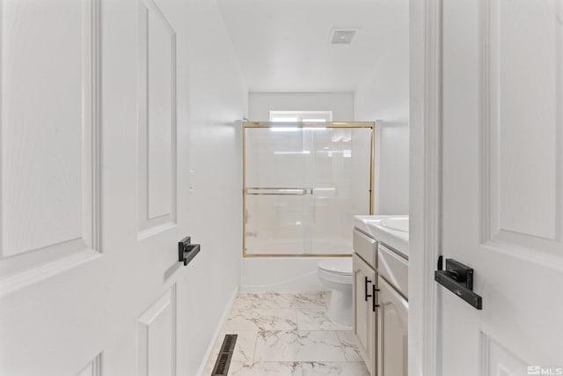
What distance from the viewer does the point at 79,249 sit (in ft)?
1.33

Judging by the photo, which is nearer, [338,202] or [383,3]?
[383,3]

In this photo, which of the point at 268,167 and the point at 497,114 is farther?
the point at 268,167

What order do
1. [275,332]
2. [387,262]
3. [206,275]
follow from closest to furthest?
[387,262] → [206,275] → [275,332]

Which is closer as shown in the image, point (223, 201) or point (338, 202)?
point (223, 201)

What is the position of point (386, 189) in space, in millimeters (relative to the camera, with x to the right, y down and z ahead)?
(1040, 17, 2672)

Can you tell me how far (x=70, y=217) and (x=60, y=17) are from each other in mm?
280

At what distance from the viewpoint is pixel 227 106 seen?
7.65 ft

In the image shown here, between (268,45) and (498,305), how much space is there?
2484 mm

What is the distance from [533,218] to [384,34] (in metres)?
2.27

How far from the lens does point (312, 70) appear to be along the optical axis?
9.73 ft

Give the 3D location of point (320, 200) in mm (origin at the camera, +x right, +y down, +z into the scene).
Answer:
(449, 141, 3100)

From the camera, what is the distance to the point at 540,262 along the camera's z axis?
0.42m

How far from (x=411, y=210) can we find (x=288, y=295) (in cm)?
224

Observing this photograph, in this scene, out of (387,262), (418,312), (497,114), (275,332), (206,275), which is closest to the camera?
(497,114)

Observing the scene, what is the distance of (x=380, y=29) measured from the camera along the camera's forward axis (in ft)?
7.07

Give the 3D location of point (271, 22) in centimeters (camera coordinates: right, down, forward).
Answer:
(-8, -126, 206)

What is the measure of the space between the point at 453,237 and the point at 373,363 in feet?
3.47

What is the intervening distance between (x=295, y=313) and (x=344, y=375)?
821 millimetres

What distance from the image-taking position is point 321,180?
3.10m

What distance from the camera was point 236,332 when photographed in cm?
205

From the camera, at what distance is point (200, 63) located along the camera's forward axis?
151cm

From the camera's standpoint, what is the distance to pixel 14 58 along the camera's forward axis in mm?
313
